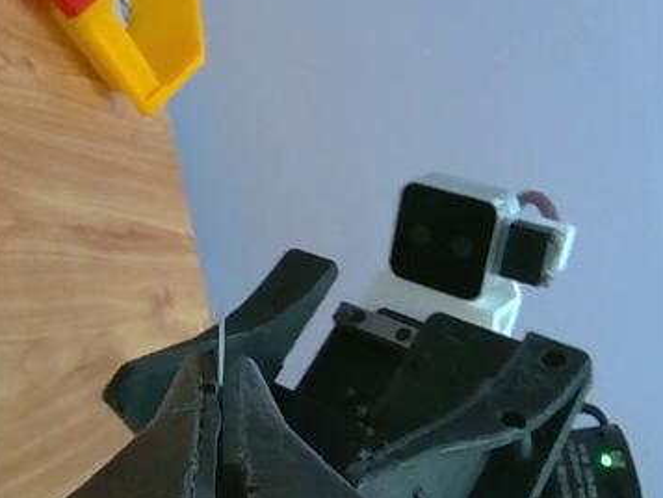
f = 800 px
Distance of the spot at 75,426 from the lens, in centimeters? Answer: It's about 46.4 centimeters away.
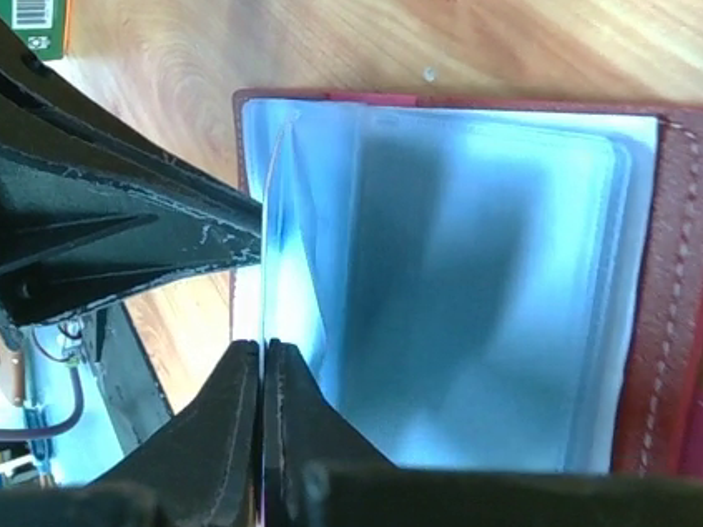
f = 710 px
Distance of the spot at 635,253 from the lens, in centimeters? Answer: It's about 11.6 centimeters away.
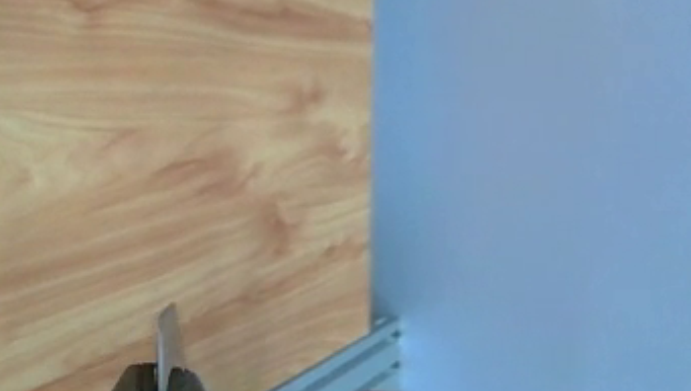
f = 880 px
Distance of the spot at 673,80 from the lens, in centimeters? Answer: It's about 71.2 centimeters away.
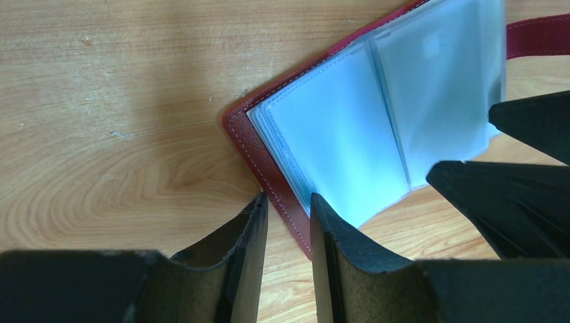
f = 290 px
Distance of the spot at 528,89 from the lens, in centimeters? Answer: It's about 20.1 centimeters away.
